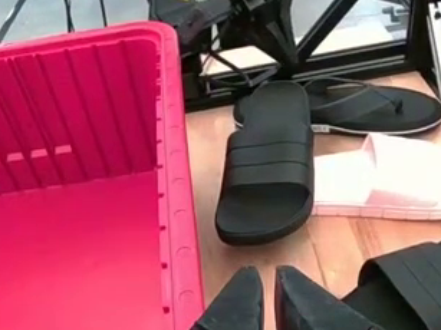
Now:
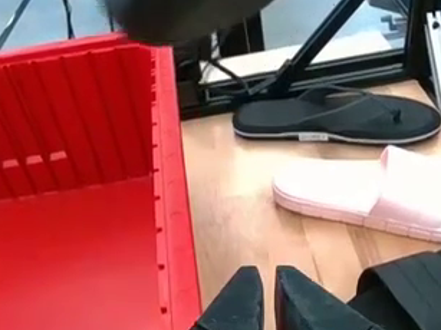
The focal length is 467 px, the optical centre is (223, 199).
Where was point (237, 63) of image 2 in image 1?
[238, 55]
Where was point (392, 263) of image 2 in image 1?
[394, 254]
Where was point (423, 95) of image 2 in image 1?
[424, 86]
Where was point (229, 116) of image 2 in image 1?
[229, 109]
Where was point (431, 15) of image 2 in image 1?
[433, 5]
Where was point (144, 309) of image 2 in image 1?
[146, 306]
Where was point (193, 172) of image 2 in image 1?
[195, 165]
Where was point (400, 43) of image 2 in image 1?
[401, 34]
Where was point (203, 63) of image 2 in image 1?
[204, 55]
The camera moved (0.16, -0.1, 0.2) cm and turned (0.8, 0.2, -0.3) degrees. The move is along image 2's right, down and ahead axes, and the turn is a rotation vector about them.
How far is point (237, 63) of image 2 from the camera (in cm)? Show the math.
In image 1: (238, 55)
Lens distortion: small
Without the rotation = (238, 55) rotated by (-0.8, -0.2, 0.3) degrees = (237, 62)
Parallax in y = 62 - 63 = -1 px, too small to triangulate
Depth ≈ 84.6 cm
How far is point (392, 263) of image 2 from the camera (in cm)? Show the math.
In image 1: (394, 254)
Lens distortion: small
Without the rotation = (394, 254) rotated by (-0.8, -0.2, 0.3) degrees = (392, 261)
Parallax in y = 261 - 263 = -2 px, too small to triangulate
Depth ≈ 42.7 cm
